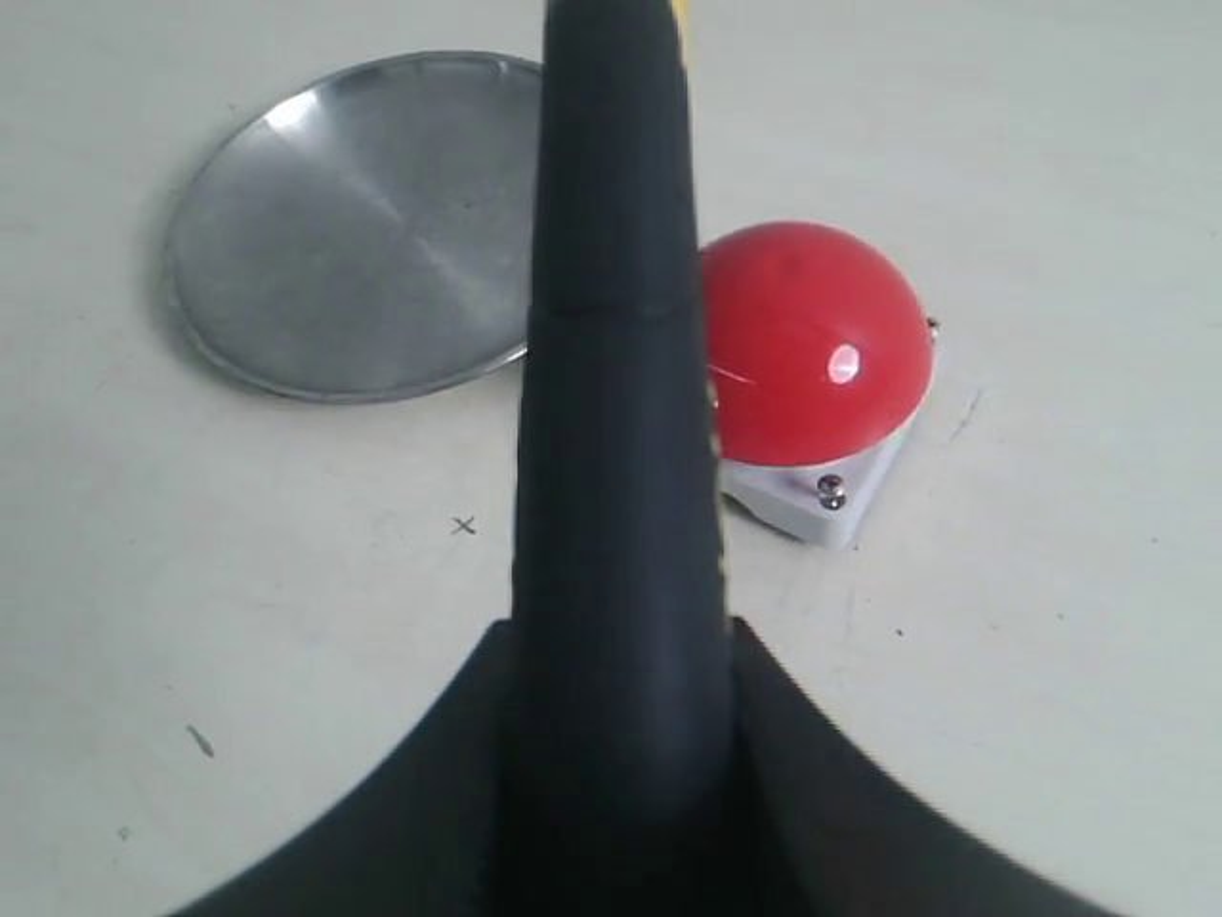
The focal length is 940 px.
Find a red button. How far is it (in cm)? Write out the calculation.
Pixel: (821, 352)
Edge pixels: (806, 223), (832, 459)
Size in pixels = √((832 - 806)² + (459 - 223)²) = 237 px
Real size ≈ 7.4 cm
Distance = focal length × real size / size in pixels = 940 × 7.4 / 237 = 29.4 cm
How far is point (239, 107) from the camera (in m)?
0.478
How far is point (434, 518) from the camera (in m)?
0.331
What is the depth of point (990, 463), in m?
0.314
